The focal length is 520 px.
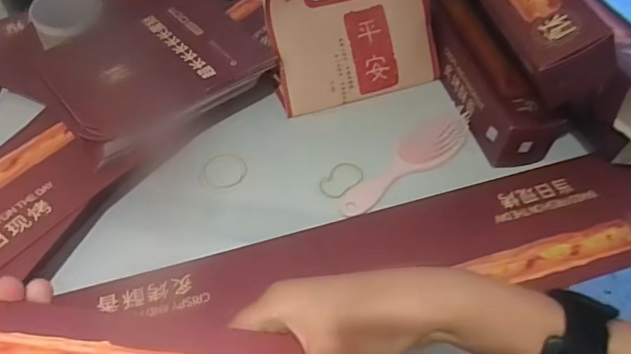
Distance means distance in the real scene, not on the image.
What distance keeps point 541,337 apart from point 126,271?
0.339 m

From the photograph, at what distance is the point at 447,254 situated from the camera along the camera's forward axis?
472 mm

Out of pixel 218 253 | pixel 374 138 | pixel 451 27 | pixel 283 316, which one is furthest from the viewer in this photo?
pixel 451 27

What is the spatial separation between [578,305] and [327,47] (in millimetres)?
408

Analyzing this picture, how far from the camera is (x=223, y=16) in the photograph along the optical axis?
624mm

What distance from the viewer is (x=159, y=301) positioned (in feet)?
1.404

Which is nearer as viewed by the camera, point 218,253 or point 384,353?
point 384,353

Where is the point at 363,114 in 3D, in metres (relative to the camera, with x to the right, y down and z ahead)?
(0.054, -0.072, 0.588)

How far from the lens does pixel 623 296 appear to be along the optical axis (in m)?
1.195

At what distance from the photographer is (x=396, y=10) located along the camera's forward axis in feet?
1.965

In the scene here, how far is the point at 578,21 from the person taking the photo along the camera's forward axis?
42.8 cm

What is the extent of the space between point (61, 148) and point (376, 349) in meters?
0.392

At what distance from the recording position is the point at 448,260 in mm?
468

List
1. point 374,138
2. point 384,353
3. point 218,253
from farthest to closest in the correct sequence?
1. point 374,138
2. point 218,253
3. point 384,353

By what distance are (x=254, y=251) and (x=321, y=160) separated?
0.423ft

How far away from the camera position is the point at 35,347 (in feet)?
0.708

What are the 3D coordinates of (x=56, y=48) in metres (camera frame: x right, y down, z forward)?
(-0.318, -0.158, 0.615)

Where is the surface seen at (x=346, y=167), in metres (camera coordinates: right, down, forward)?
(0.032, -0.010, 0.542)

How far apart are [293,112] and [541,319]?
385 millimetres

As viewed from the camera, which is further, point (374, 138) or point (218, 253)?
point (374, 138)

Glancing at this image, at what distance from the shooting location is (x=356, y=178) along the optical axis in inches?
20.97

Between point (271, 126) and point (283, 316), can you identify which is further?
point (271, 126)

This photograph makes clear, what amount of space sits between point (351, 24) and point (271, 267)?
0.972ft
